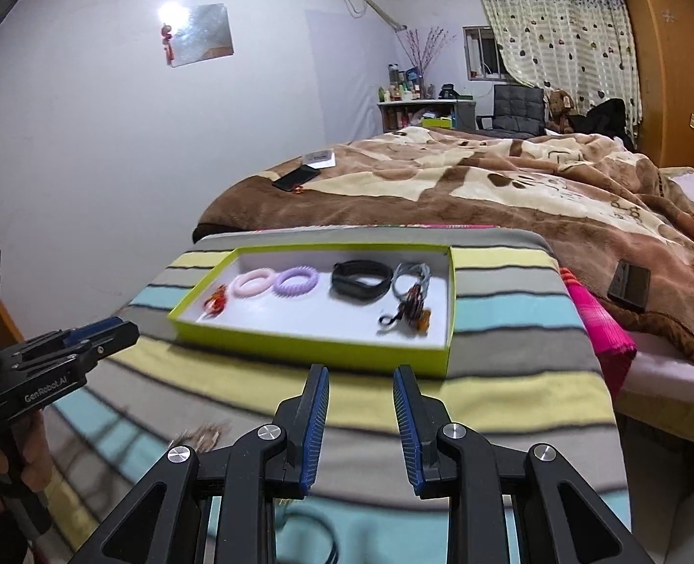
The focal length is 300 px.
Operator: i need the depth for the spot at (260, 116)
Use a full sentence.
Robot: Along the camera's viewing axis, the spot at (260, 116) is 5.2 ft out.
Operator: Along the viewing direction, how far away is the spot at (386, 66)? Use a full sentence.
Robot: Relative to the camera, the spot at (386, 66) sits at a depth of 7.3 ft.
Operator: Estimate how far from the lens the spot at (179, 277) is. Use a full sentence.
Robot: The spot at (179, 277) appears at a camera distance of 1.4 ft.
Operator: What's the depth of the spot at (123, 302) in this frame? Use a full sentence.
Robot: In camera coordinates, the spot at (123, 302) has a depth of 4.2 ft.
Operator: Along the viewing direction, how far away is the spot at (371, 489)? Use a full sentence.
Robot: The spot at (371, 489) sits 0.5 ft from the camera.
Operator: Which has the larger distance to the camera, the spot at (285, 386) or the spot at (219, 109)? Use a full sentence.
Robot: As for the spot at (285, 386) and the spot at (219, 109), the farther away is the spot at (219, 109).
